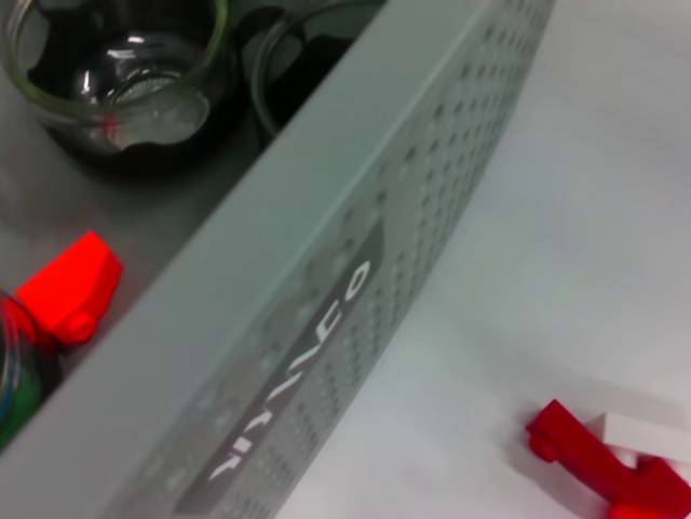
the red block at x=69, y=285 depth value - 20.9 cm.
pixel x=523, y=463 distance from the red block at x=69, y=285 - 15.2 cm.
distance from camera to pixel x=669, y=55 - 26.6 cm.
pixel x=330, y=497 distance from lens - 20.2 cm.
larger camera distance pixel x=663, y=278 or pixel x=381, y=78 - Pixel x=663, y=278.
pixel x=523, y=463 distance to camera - 20.4 cm.
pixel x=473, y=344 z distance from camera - 21.9 cm.
